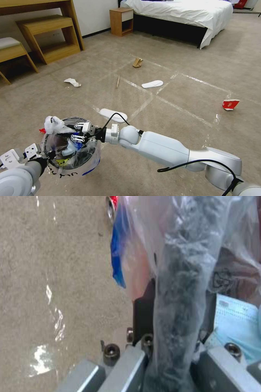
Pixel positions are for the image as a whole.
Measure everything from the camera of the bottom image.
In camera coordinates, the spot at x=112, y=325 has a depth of 44.1 cm.
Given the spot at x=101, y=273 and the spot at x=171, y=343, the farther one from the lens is the spot at x=101, y=273.
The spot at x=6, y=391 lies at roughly 37.8 cm from the camera.
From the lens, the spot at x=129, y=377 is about 8.0 cm away.
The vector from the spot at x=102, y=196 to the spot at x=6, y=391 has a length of 39.1 cm.
